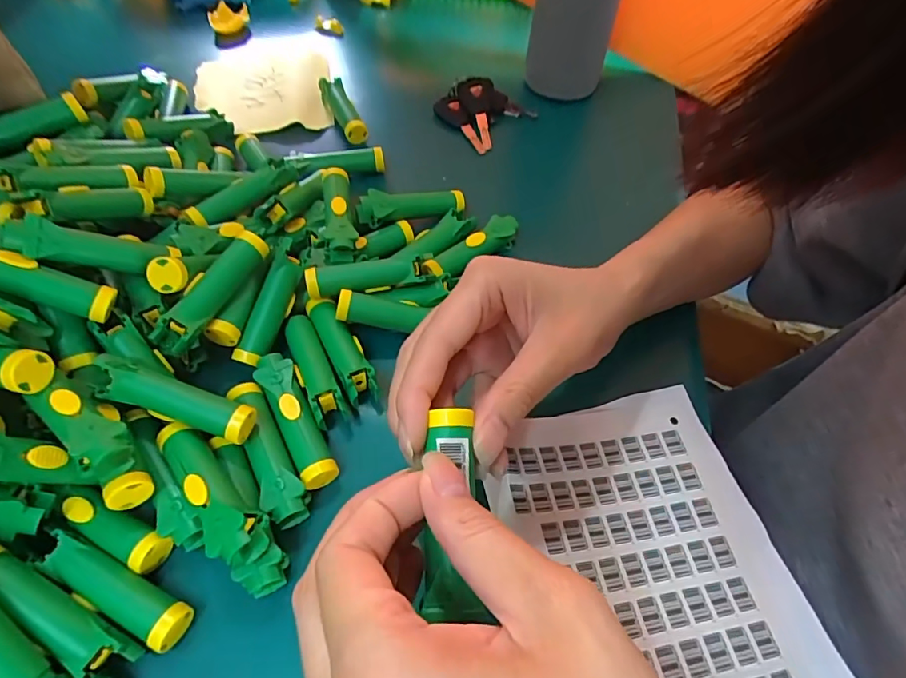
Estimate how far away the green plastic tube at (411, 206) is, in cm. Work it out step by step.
Edge pixels: (355, 208), (465, 208)
Actual size ~ 8.2 cm
Size in pixels = 465 - 355 = 110 px
Focal length ~ 500 px
Distance = focal length * actual size / size in pixels = 500 * 8.2 / 110 = 37.3 cm
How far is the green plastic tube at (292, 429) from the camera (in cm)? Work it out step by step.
Edge pixels: (266, 354), (324, 487)
Actual size ~ 8.0 cm
Size in pixels = sqrt((324 - 266)**2 + (487 - 354)**2) = 145 px
Distance = focal length * actual size / size in pixels = 500 * 8.0 / 145 = 27.6 cm
